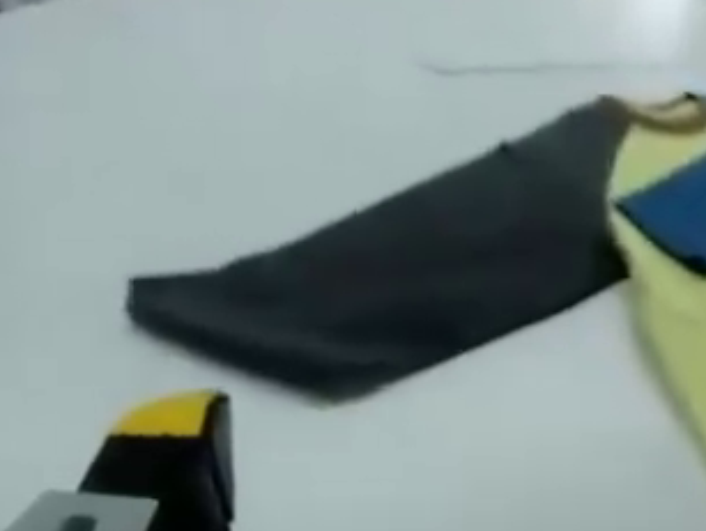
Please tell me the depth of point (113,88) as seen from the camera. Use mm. Point (113,88) lies at roughly 467 millimeters from the camera.
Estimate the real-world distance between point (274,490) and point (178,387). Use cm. A straight line from point (274,490) to point (178,387) would be 7.3 centimeters long.
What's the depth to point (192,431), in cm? Looking through the camera, point (192,431) is about 9.7 centimeters away.
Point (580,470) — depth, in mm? Looking through the camera, point (580,470) is about 187 millimeters away.
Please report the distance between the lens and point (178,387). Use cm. In this image, the depth of point (178,387) is roughly 23.4 centimeters.
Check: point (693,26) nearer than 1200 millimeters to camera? yes
